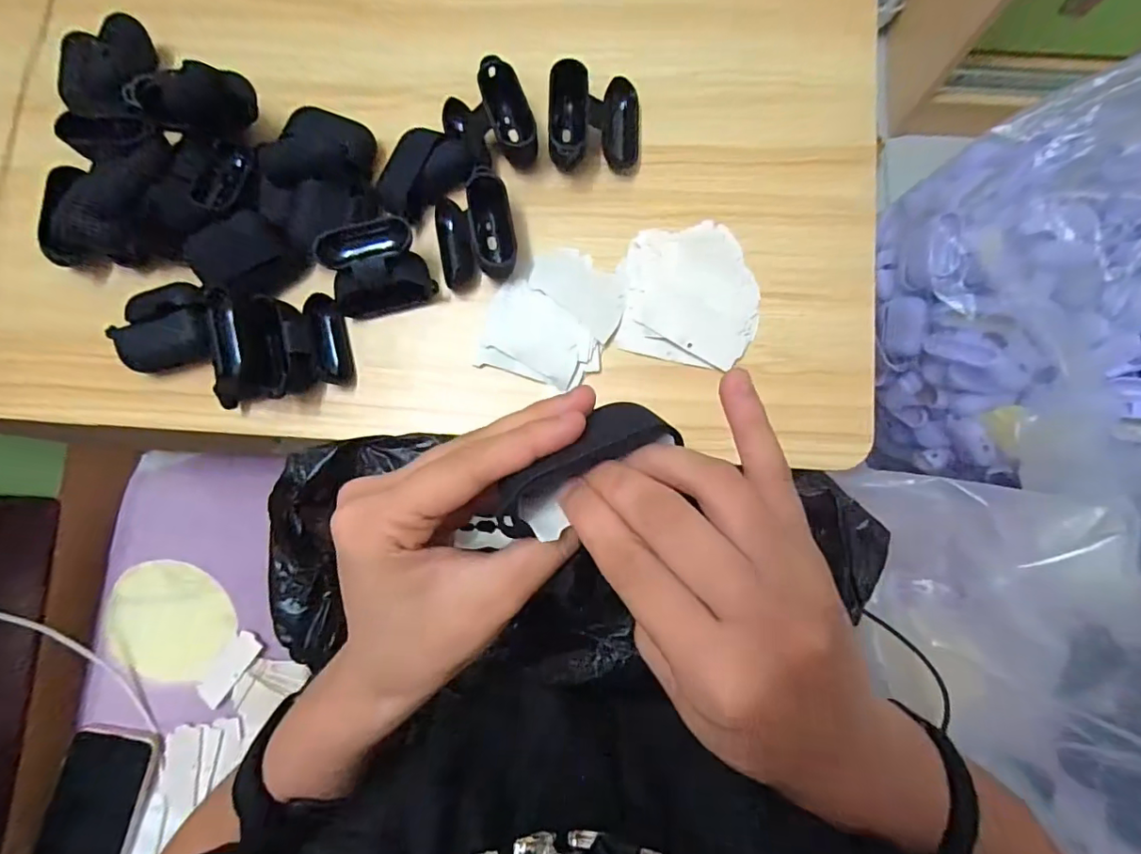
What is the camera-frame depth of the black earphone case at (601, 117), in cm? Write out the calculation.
Edges: (567, 58), (568, 173)
Physical span across the view ≈ 8.1 cm
Span in pixels = √((568 - 567)² + (173 - 58)²) = 115 px
Focal length ≈ 530 px
Depth = focal length · physical span / span in pixels = 530 · 8.1 / 115 = 37.3 cm
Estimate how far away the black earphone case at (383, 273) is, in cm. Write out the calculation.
Edges: (354, 224), (396, 313)
Physical span across the view ≈ 6.7 cm
Span in pixels = √((396 - 354)² + (313 - 224)²) = 98 px
Depth = focal length · physical span / span in pixels = 530 · 6.7 / 98 = 36.2 cm
